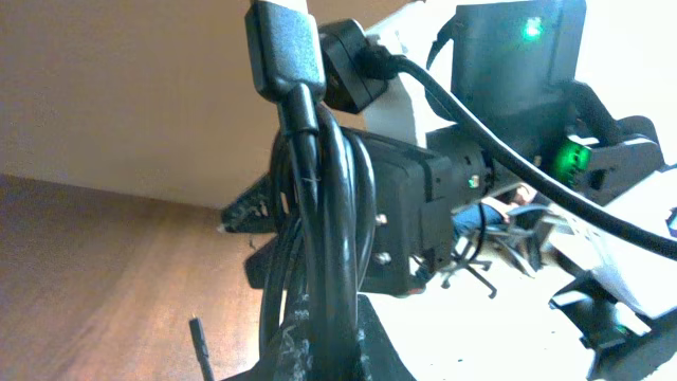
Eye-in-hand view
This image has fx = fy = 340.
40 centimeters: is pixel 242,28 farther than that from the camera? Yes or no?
Yes
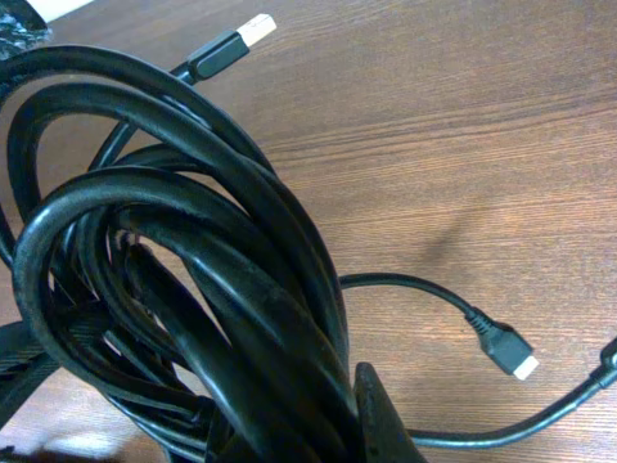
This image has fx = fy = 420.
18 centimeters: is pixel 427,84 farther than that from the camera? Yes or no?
Yes
